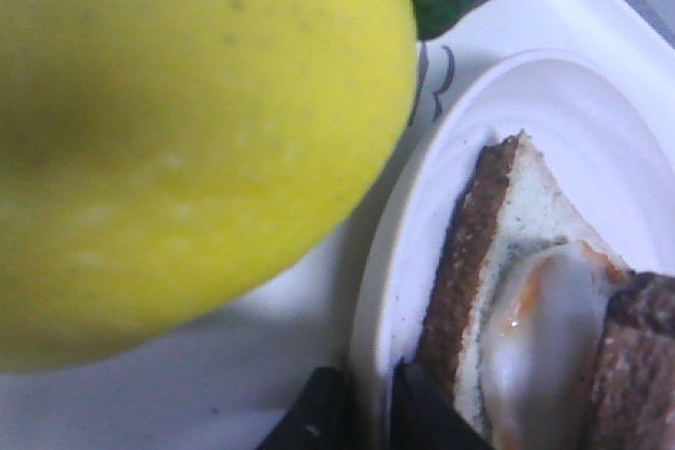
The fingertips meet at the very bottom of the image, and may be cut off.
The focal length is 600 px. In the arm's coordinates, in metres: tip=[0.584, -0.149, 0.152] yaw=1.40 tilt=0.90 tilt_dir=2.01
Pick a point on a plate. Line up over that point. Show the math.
Plate: pixel (607, 159)
Spot straight below the gripper: (365, 440)
Offset right in the image ≈ 0.128 m
Offset up in the image ≈ 0.087 m
Image right, in the arm's axes = (cos(yaw), sin(yaw)) = (cos(1.40), sin(1.40)) = (0.170, 0.985)
Image up, in the arm's axes = (-sin(yaw), cos(yaw)) = (-0.985, 0.170)
Move = offset right · image right + offset up · image up = 0.128 · (0.170, 0.985) + 0.087 · (-0.985, 0.170) = (-0.064, 0.141) m
New position = tip + move = (0.584, -0.149) + (-0.064, 0.141) = (0.520, -0.008) m
Length of the move = √((-0.064)² + 0.141²) = 0.155 m
Lined up to begin with (within 0.02 m)? 0.155 ≥ 0.02, so no
